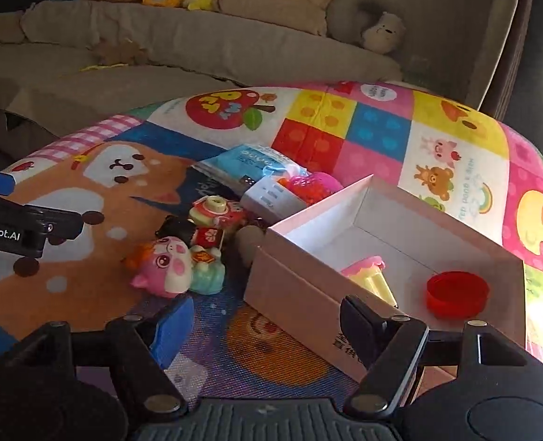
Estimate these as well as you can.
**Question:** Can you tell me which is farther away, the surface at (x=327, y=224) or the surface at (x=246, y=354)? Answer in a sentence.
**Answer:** In terms of distance to the camera, between the surface at (x=327, y=224) and the surface at (x=246, y=354) the larger belongs to the surface at (x=327, y=224).

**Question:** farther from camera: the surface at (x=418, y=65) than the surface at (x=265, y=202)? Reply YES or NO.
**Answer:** YES.

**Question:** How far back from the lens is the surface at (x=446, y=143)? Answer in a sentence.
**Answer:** The surface at (x=446, y=143) appears at a camera distance of 53.4 cm.

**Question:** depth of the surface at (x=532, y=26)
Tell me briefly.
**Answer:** The surface at (x=532, y=26) sits 69.8 cm from the camera.

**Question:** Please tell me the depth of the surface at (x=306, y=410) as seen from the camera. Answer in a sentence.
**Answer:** The range from the camera to the surface at (x=306, y=410) is 5.6 cm.

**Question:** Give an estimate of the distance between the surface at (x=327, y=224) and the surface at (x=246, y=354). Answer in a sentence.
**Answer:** Measured point to point, the surface at (x=327, y=224) and the surface at (x=246, y=354) are 14.9 cm apart.

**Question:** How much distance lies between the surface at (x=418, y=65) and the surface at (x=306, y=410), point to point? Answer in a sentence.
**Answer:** Going straight from the surface at (x=418, y=65) to the surface at (x=306, y=410) covers 145.8 cm.

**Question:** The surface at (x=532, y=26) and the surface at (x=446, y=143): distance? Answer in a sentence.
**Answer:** A string stretched from the surface at (x=532, y=26) to the surface at (x=446, y=143) would measure 67.3 cm.

